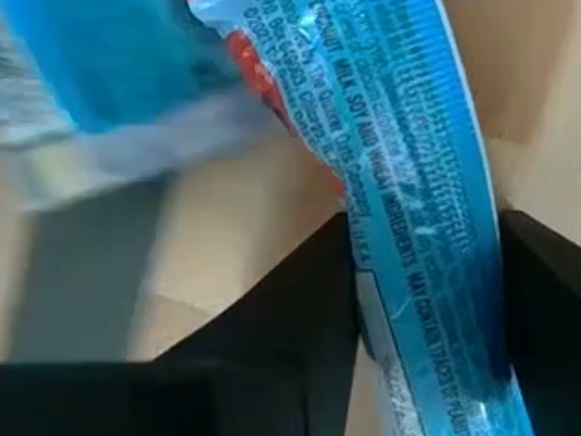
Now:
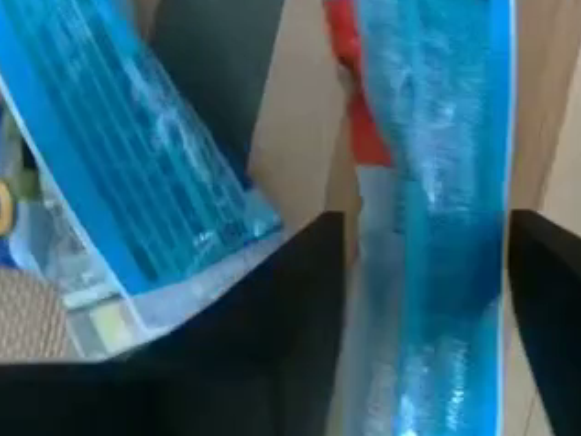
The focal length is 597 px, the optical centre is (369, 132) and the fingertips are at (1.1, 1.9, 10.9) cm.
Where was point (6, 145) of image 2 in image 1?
out of view
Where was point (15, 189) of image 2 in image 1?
out of view
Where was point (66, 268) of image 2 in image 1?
[5, 96]
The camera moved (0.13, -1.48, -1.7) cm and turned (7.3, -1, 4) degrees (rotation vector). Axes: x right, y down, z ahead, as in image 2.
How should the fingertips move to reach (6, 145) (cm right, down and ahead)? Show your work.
Same point in image 1: out of view, so can't triangulate
Depth by eye ≈ 11.5 cm
Right of the camera = (x − centre x) × depth ÷ focal length = (6 − 369) × 11.5 ÷ 597 = -7.0 cm
Down from the camera = (y − centre y) × depth ÷ focal length = (145 − 132) × 11.5 ÷ 597 = 0.3 cm
Offset = (right, down, depth) − fingertips = (-7.0, 0.3, 11.5) − (1.1, 1.9, 10.9) = (-8.1, -1.6, 0.6) cm
Between the fingers? no
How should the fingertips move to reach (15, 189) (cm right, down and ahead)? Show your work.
Same point in image 1: out of view, so can't triangulate
Depth by eye ≈ 11.4 cm
Right of the camera = (x − centre x) × depth ÷ focal length = (15 − 369) × 11.4 ÷ 597 = -6.8 cm
Down from the camera = (y − centre y) × depth ÷ focal length = (189 − 132) × 11.4 ÷ 597 = 1.1 cm
Offset = (right, down, depth) − fingertips = (-6.8, 1.1, 11.4) − (1.1, 1.9, 10.9) = (-7.9, -0.8, 0.5) cm
Between the fingers? no
